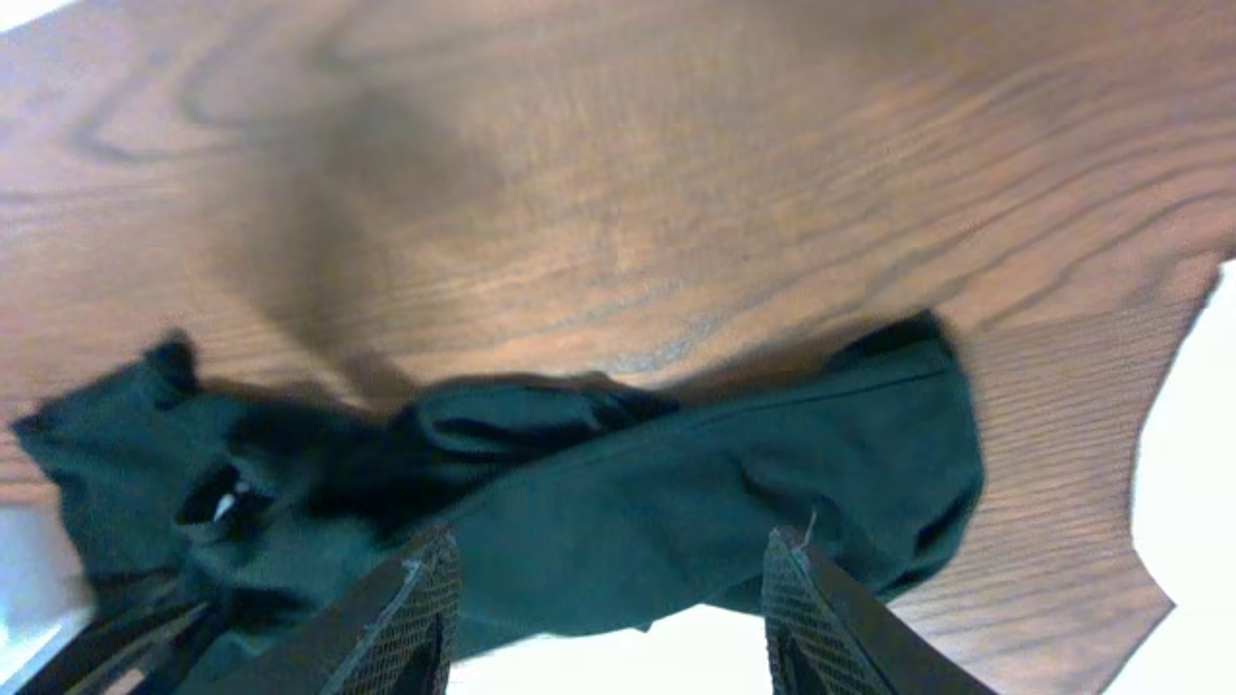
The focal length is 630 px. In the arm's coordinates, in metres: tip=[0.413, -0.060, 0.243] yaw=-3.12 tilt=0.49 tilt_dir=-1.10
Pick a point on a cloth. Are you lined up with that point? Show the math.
Cloth: at (611, 495)
Spot straight below the gripper: (717, 418)
Offset right in the image ≈ -0.055 m
Offset up in the image ≈ -0.043 m
Image right, in the arm's axes = (cos(yaw), sin(yaw)) = (cos(-3.12), sin(-3.12)) = (-1.000, -0.022)
Image up, in the arm's axes = (-sin(yaw), cos(yaw)) = (0.022, -1.000)
Move = offset right * image right + offset up * image up = -0.055 * (-1.000, -0.022) + (-0.043) * (0.022, -1.000) = (0.054, 0.044) m
Target = tip + move = (0.413, -0.060) + (0.054, 0.044) = (0.467, -0.016) m
Distance to move = sqrt(0.054^2 + 0.044^2) = 0.070 m
Lined up (within 0.02 m)? 0.070 >= 0.02, so no
